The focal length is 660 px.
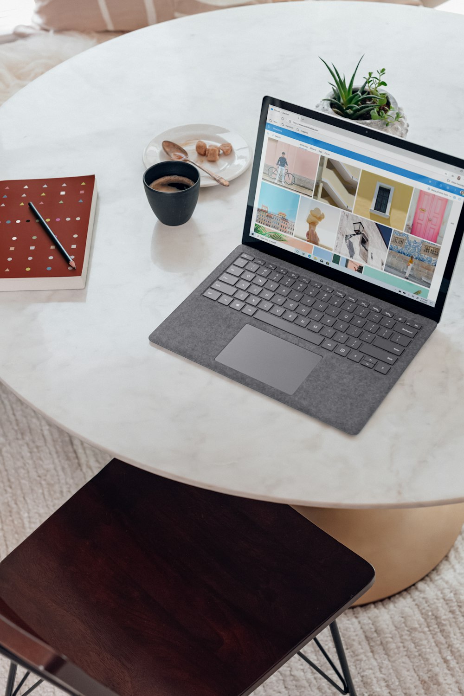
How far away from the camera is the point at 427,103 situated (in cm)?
136

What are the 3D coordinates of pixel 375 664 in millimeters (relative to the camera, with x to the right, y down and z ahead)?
(298, 658, 1368)

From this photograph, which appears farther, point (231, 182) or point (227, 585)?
point (231, 182)

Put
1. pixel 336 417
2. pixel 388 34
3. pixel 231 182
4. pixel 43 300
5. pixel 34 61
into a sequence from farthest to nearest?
pixel 34 61 → pixel 388 34 → pixel 231 182 → pixel 43 300 → pixel 336 417

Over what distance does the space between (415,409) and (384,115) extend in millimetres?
526

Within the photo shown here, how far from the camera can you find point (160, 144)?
1.27 metres

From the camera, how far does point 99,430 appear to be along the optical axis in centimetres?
88

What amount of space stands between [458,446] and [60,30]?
2.05 meters

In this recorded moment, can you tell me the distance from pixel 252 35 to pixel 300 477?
118 centimetres

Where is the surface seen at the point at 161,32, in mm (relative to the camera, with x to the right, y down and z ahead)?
(-171, -768, 1601)

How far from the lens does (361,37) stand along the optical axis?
154cm

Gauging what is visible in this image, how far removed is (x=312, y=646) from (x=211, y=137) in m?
1.07

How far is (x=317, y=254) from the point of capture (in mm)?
1032

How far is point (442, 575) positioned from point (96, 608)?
872mm

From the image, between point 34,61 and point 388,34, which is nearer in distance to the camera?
point 388,34

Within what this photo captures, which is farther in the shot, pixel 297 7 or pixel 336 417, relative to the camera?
pixel 297 7

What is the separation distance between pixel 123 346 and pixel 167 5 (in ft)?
5.73

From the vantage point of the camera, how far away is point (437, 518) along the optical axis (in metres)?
1.41

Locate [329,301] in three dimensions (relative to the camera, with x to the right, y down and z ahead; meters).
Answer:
(0.15, -0.07, 1.01)

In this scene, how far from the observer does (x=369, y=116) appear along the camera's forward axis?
113cm

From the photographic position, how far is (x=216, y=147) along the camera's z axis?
4.12 ft

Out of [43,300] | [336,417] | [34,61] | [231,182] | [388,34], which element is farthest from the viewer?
[34,61]

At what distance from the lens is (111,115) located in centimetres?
137
